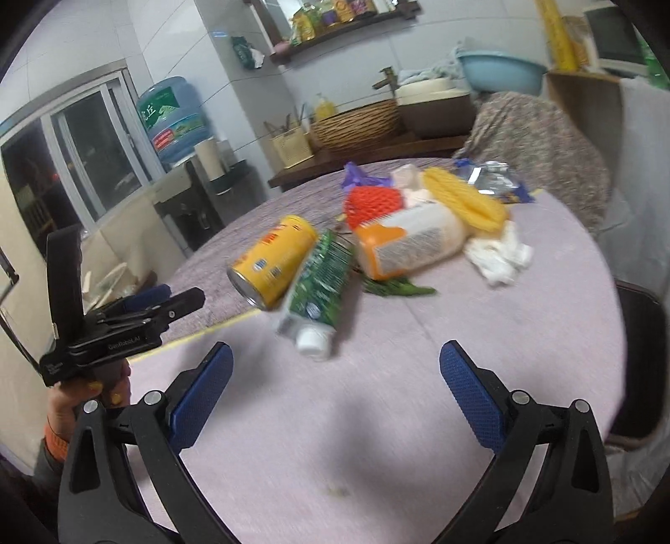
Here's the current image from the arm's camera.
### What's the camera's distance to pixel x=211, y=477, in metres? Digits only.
0.152

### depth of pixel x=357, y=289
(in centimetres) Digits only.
28.1

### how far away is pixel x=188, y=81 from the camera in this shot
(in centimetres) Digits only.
80.0

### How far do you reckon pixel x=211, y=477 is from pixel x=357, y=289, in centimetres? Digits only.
24.5

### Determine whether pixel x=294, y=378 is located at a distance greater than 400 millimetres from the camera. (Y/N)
N

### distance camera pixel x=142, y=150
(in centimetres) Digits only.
91.1

